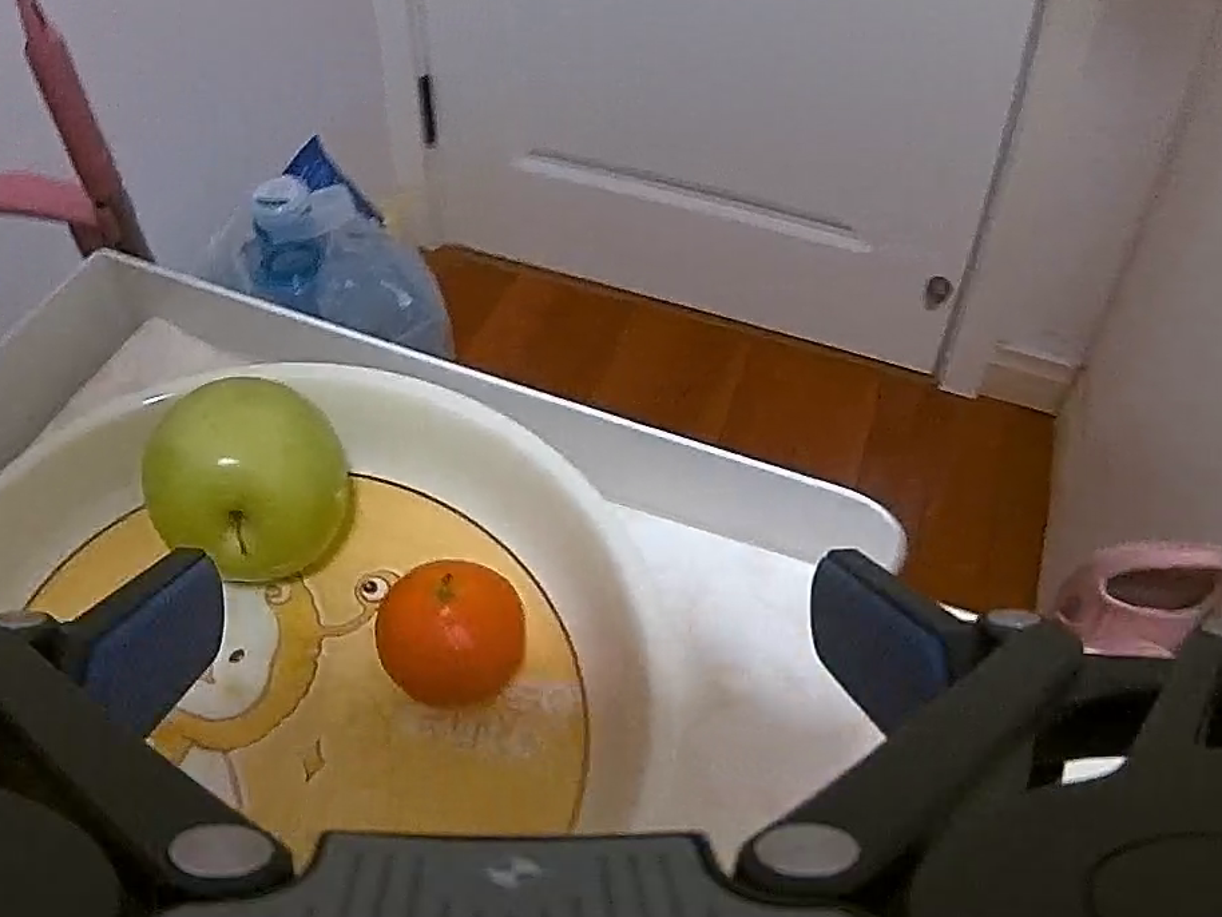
Would the lens need a shorter focus distance for the pink slipper than for the orange @ [451, 631]?
(1) no (2) yes
Answer: (1)
If the apple were slid straight toward the orange @ [451, 631], would it move right or left across the image?
(1) right (2) left
Answer: (1)
Which of the apple or the orange @ [451, 631] survives longer if the picture is cropped downward from its top?
(1) the orange (2) the apple
Answer: (1)
Which one, the pink slipper or the orange @ [451, 631], is not the leftmost of the two?
(1) the orange (2) the pink slipper
Answer: (2)
If the picture were rotated 90 degrees clockwise, would the pink slipper appear above or below the apple?
(1) below (2) above
Answer: (1)
After mirroring the image left-to-right, which would appear higher, the apple or the orange @ [451, 631]?
(1) the apple (2) the orange
Answer: (1)
